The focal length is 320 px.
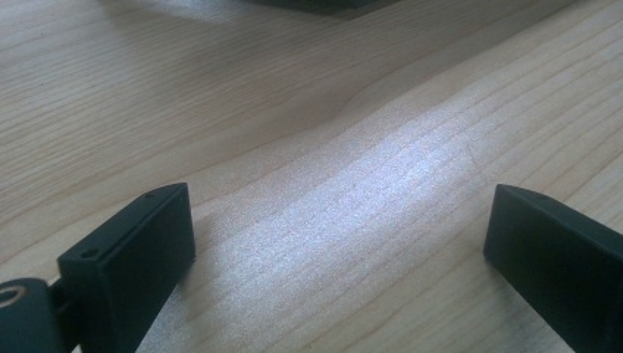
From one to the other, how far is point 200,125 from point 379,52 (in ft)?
0.288

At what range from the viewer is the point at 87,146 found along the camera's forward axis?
0.409 ft

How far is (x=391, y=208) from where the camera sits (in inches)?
4.40

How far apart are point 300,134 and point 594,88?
0.425 ft

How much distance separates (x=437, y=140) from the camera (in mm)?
124

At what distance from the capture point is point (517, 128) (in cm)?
12.7

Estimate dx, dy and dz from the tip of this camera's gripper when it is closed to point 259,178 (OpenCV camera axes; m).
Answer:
(-0.029, -0.007, 0.003)

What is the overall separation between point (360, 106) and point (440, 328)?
0.086 metres

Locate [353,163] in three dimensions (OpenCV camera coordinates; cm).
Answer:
(1.6, -0.5, 12.1)

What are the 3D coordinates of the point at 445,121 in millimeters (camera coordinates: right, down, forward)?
(54, -22, 128)

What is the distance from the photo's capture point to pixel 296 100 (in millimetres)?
135

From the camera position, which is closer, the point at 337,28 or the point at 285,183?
the point at 285,183

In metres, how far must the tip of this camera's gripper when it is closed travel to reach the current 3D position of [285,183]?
0.020

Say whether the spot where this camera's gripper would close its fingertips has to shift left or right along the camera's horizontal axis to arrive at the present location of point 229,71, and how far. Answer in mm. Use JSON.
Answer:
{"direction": "left", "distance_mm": 46}

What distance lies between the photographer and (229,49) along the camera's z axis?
15.1 cm

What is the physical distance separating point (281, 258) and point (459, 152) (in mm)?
77

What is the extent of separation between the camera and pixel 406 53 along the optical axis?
0.148 m

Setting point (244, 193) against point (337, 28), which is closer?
point (244, 193)

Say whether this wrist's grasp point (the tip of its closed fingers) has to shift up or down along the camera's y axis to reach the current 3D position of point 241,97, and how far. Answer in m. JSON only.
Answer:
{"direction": "up", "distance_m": 0.041}

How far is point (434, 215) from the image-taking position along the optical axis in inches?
4.33

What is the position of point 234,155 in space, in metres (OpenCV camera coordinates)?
(-0.029, -0.008, 0.122)

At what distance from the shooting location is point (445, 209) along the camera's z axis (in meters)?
0.111

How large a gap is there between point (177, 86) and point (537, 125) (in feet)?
0.497
